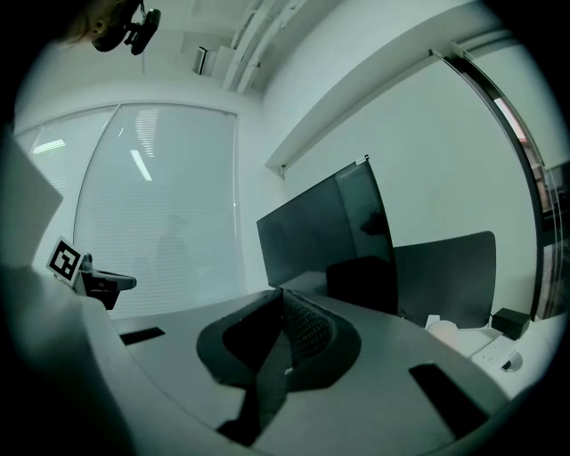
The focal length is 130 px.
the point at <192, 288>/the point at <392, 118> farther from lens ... point at <192, 288>
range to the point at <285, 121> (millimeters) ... 834
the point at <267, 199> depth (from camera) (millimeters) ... 1041
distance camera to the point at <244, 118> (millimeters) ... 1075
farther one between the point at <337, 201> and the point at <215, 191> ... point at <215, 191>
